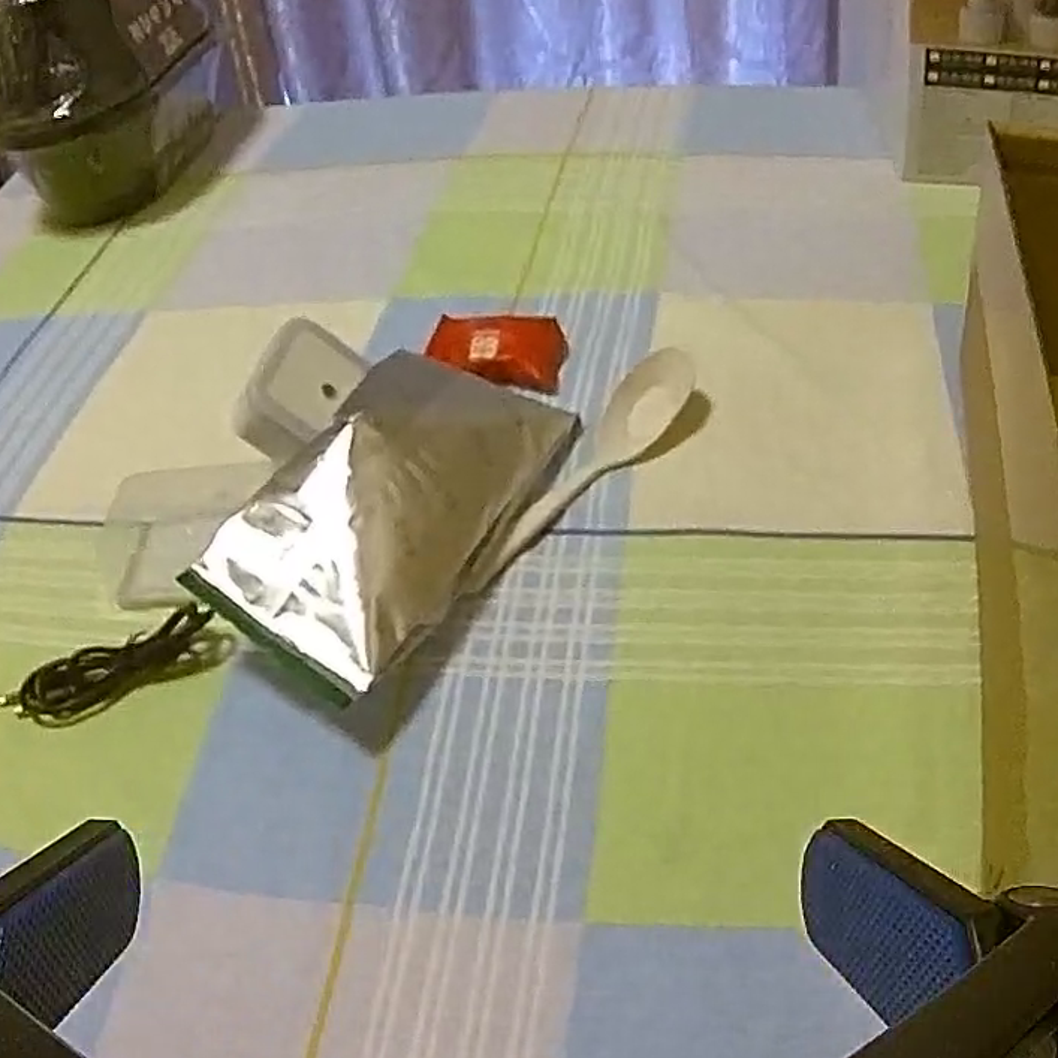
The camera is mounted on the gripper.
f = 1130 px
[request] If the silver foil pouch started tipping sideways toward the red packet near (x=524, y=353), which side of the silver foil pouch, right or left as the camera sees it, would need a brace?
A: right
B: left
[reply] A
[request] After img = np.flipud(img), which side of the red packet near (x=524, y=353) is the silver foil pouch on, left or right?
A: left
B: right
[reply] A
